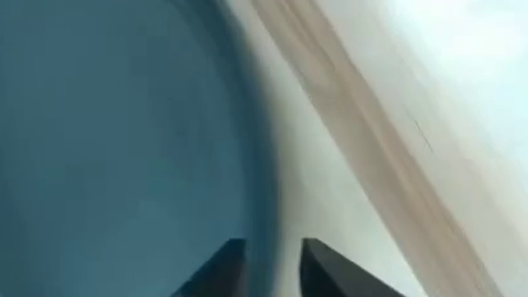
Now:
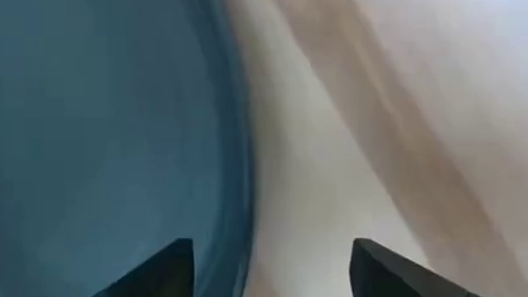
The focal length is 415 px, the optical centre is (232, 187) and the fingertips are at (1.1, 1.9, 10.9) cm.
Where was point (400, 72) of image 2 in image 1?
[399, 131]
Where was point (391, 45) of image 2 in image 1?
[391, 109]
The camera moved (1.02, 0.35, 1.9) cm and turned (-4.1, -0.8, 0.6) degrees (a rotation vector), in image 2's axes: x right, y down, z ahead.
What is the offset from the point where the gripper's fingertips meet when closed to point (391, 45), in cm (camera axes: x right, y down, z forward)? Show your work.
Match in image 1: (391, 109)
Lens distortion: small
Corrected for the turn = (391, 109) rotated by (4.1, 0.8, -0.6) degrees = (399, 76)
Shift in y = 76 - 45 = 31 px
Pixels from centre = 76 - 187 = -111 px
Depth = (focal length * move down - pixels from centre * move ahead) / shift = (415 * 0.35 - (-111) * 1.9) / 31 = (145.25 - (-210.9)) / 31 = 356.15 / 31 = 11.5 cm
Right of the camera = (x - centre x) * depth / focal length = (391 - 232) * 11.5 / 415 = 4.4 cm
Down from the camera = (y - centre y) * depth / focal length = (45 - 187) * 11.5 / 415 = -3.9 cm
From the fingertips = (right, down, depth) - fingertips = (4.4, -3.9, 11.5) - (1.1, 1.9, 10.9) = (3.3, -5.8, 0.6) cm
Is that point where the fingertips would close? no
